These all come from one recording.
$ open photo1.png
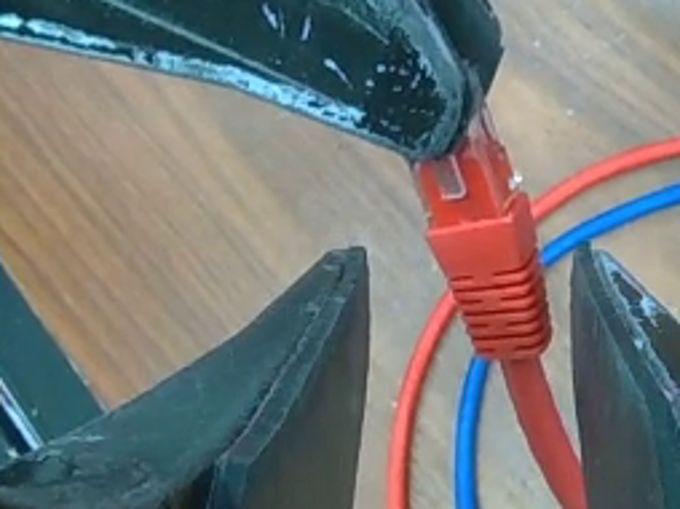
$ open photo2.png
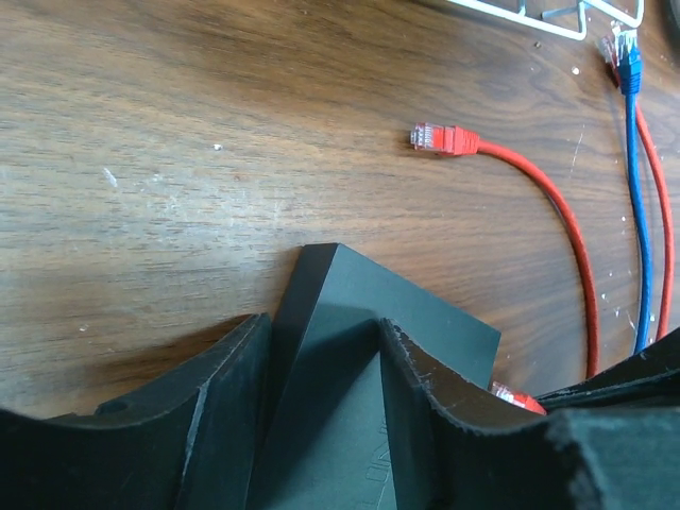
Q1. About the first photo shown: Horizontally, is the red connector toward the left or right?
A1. right

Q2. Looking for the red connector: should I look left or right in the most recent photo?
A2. right

